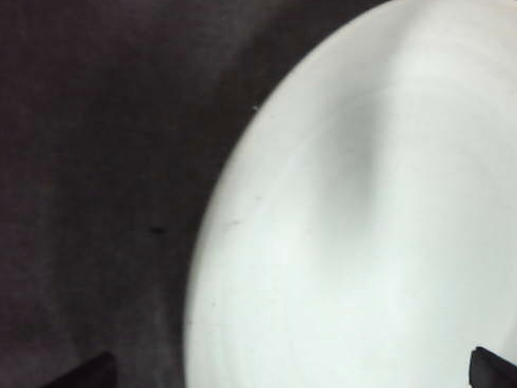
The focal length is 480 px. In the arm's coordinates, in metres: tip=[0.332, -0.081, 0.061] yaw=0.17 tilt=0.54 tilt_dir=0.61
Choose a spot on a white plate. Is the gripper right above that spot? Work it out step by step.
White plate: pixel (415, 210)
Going straight down, the gripper lands at: (241, 324)
Error right in the image ≈ 0.075 m
Error up in the image ≈ 0.035 m
Image right, in the arm's axes = (cos(yaw), sin(yaw)) = (cos(0.17), sin(0.17)) = (0.986, 0.169)
Image up, in the arm's axes = (-sin(yaw), cos(yaw)) = (-0.169, 0.986)
Move = error right × image right + error up × image up = 0.075 × (0.986, 0.169) + 0.035 × (-0.169, 0.986) = (0.068, 0.047) m
Target = tip + move = (0.332, -0.081) + (0.068, 0.047) = (0.400, -0.034) m
Length of the move = √(0.068² + 0.047²) = 0.083 m
Lined up (within 0.02 m)? 0.083 ≥ 0.02, so no
